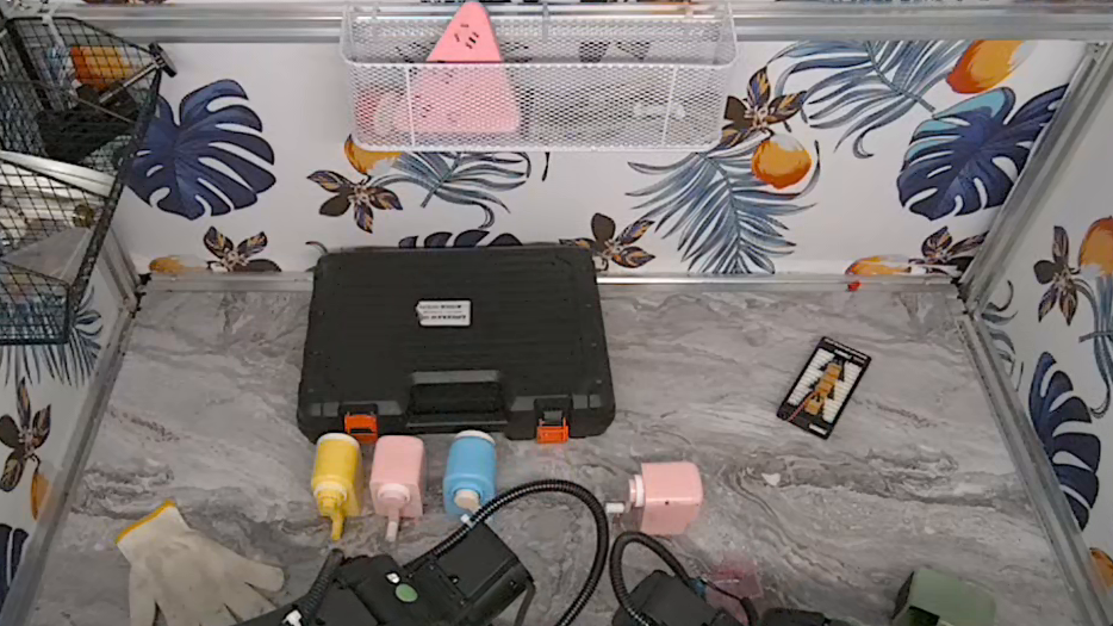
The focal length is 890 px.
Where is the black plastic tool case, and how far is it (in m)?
(416, 332), 1.088 m
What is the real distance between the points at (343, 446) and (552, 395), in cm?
24.2
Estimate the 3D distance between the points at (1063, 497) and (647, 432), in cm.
51.3
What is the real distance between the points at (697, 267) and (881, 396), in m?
0.311
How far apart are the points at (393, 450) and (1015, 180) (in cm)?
85.7
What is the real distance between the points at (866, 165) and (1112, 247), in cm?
28.6
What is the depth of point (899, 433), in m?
1.089
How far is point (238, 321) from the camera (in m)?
1.201
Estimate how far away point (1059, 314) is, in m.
1.095
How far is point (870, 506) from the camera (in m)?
1.021
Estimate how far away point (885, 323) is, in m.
1.207
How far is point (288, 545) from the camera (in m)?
0.997
